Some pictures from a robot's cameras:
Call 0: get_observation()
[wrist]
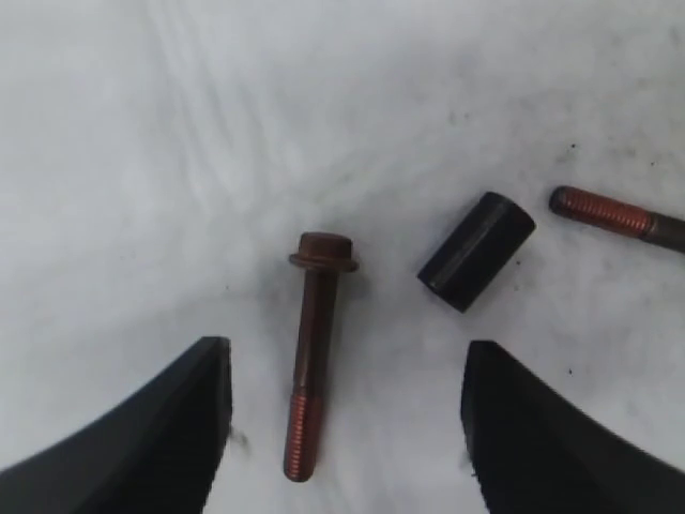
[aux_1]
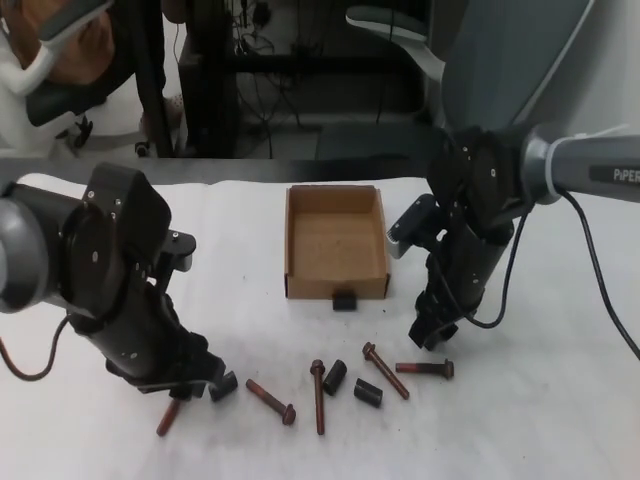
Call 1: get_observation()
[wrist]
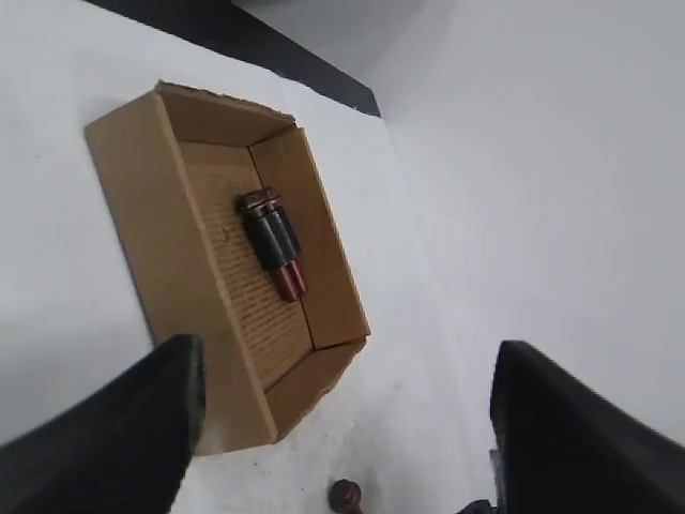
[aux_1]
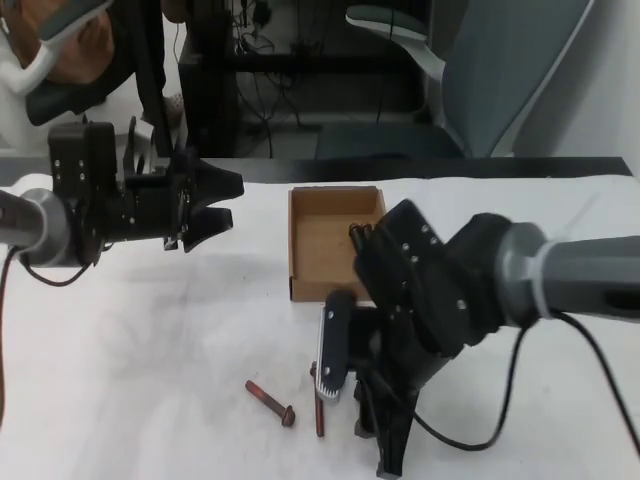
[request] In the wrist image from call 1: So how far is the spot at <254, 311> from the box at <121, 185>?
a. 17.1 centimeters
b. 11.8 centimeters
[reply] b. 11.8 centimeters
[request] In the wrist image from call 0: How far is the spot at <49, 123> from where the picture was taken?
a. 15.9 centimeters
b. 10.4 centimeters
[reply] a. 15.9 centimeters
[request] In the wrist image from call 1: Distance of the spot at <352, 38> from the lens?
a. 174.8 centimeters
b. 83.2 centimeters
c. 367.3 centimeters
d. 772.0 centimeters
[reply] b. 83.2 centimeters
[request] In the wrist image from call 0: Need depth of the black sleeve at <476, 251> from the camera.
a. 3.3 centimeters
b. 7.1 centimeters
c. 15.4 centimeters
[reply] c. 15.4 centimeters
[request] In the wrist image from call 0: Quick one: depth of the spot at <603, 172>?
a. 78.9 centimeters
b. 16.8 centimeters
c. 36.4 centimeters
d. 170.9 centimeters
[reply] b. 16.8 centimeters
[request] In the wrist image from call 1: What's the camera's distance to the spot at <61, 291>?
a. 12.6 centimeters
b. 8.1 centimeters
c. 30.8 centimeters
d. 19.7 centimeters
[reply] d. 19.7 centimeters
